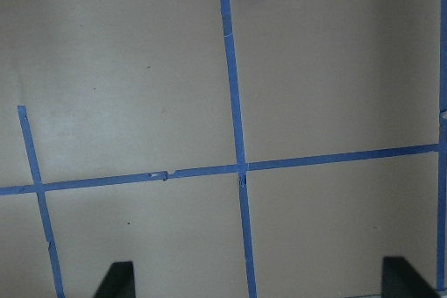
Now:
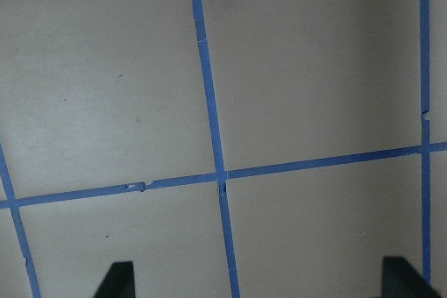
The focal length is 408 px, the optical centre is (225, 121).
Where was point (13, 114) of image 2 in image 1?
[44, 101]
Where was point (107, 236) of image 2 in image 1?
[128, 223]
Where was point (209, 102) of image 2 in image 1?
[233, 96]
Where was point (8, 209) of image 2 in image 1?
[34, 193]
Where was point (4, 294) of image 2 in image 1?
[27, 277]
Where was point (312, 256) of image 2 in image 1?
[328, 250]
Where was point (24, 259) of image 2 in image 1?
[48, 243]
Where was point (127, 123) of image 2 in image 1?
[153, 113]
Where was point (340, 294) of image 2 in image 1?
[354, 289]
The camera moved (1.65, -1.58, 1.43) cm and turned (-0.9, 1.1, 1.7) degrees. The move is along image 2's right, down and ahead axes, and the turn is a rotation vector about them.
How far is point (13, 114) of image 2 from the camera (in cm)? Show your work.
Same point in image 1: (44, 101)
Lens distortion: small
With the camera's turn undone = (44, 101) rotated by (0.9, -1.1, -1.7) degrees = (34, 100)
Parallax in x = 34 - 13 = 21 px
Pixels from centre = 34 - 225 = -191 px
Depth = (focal length * move right - pixels from centre * move ahead) / parallax = (408 * 1.65 - (-191) * 1.43) / 21 = (673.2 - (-273.13)) / 21 = 946.33 / 21 = 45.1 cm
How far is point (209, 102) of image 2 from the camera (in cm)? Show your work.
Same point in image 1: (233, 96)
Lens distortion: small
With the camera's turn undone = (233, 96) rotated by (0.9, -1.1, -1.7) degrees = (224, 89)
Parallax in x = 224 - 209 = 15 px
Pixels from centre = 224 - 225 = -1 px
Depth = (focal length * move right - pixels from centre * move ahead) / parallax = (408 * 1.65 - (-1) * 1.43) / 15 = (673.2 - (-1.43)) / 15 = 674.63 / 15 = 45.0 cm
